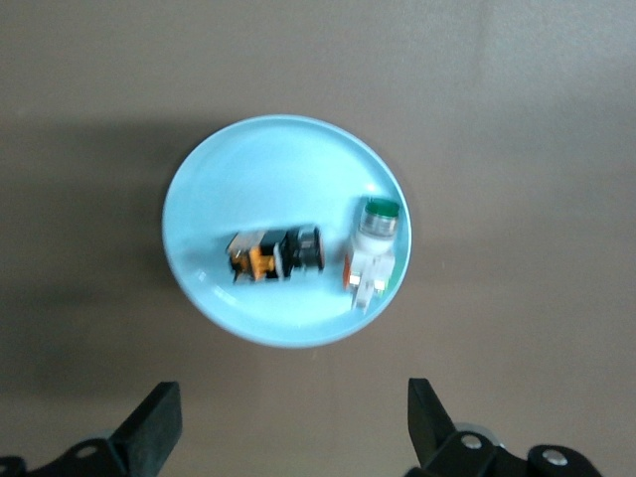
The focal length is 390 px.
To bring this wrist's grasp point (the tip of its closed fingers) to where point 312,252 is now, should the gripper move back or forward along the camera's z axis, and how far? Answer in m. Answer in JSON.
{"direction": "forward", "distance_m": 0.116}

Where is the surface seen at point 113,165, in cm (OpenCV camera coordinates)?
(-15.5, -5.7, 28.5)

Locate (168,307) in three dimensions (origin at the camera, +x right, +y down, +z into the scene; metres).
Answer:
(-0.133, 0.057, 0.335)

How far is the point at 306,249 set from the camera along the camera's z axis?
0.279 m

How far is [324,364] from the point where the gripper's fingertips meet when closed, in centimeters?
19.5

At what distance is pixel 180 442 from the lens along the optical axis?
1.322ft

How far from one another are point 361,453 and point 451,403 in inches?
4.36

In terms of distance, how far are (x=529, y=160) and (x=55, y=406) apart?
49.0 centimetres

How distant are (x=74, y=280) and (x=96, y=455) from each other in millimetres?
275

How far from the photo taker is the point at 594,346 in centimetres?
33.2

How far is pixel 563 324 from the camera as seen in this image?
0.325 metres

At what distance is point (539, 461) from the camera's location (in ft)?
0.309

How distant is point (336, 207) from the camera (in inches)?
11.39

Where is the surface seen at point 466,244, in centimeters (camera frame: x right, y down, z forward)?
(11.3, 0.2, 30.0)

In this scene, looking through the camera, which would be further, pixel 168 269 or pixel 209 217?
pixel 168 269

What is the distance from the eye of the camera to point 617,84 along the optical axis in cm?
24.9

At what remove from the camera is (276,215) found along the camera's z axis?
29.4cm

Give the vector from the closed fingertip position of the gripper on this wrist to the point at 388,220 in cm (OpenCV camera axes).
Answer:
(5.6, -7.8, 10.1)

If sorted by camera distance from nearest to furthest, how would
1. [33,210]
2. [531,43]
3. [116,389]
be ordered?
[531,43], [33,210], [116,389]

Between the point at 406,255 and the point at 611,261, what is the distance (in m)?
0.165

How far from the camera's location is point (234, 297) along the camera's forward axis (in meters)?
0.324

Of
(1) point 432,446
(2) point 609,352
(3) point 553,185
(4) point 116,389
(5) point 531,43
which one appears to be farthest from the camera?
(4) point 116,389

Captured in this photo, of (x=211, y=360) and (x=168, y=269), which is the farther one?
(x=211, y=360)

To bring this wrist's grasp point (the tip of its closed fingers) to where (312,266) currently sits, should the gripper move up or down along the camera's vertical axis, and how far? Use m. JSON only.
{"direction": "up", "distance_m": 0.044}

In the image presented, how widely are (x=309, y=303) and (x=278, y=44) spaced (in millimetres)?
195

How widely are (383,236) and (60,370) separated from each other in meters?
0.337
